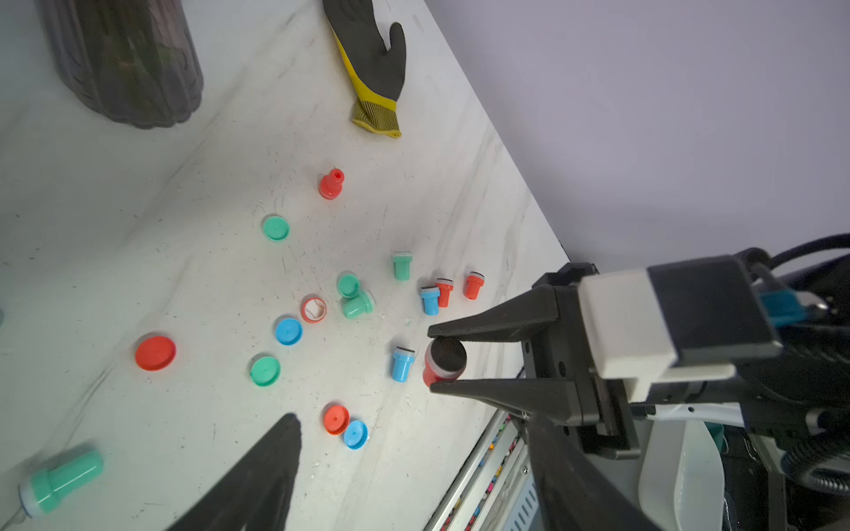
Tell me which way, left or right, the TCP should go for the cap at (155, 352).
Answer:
Left.
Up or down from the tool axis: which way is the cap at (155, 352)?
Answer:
Down.
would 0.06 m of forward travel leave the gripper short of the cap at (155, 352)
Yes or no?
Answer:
Yes.
